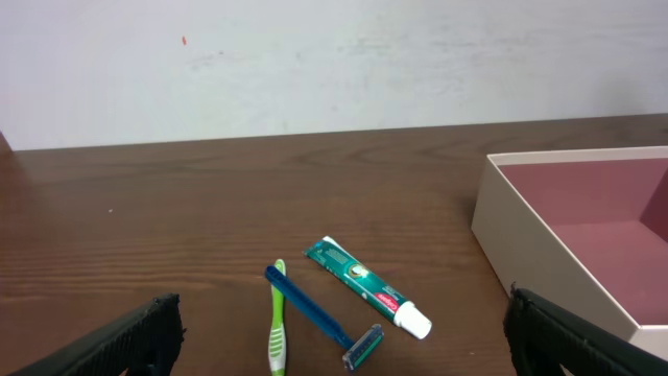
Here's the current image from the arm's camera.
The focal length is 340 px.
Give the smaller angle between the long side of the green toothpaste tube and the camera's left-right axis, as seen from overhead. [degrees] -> 48
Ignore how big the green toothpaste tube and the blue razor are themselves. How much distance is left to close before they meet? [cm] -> 1.0
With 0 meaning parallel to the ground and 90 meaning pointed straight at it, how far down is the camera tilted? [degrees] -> 32
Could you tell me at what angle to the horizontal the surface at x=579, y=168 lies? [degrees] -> 90
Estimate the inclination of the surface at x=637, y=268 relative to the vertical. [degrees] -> 89
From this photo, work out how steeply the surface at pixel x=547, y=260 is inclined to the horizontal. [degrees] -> 88
